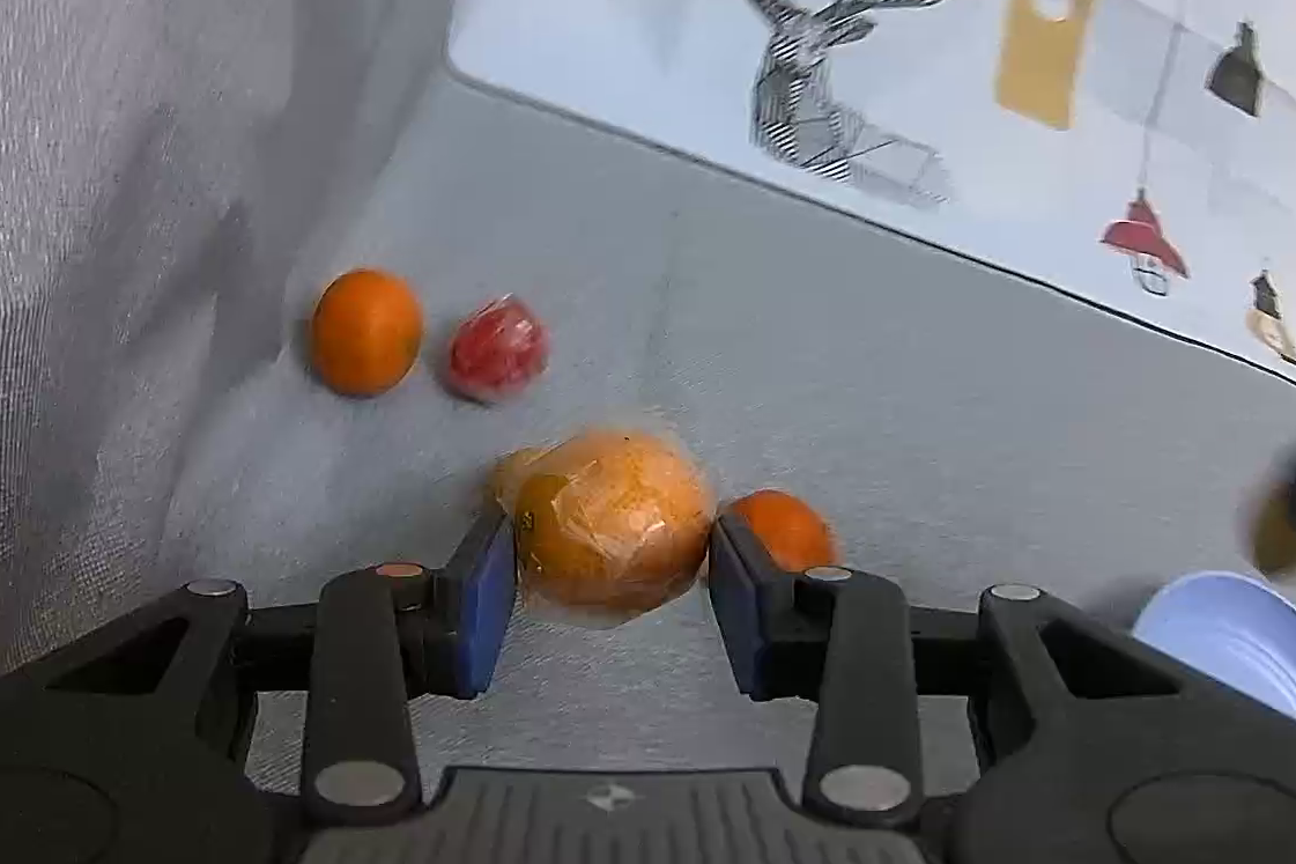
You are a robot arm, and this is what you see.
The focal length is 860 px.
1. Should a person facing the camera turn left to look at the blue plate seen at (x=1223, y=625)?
yes
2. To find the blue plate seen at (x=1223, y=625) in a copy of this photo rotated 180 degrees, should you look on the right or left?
left
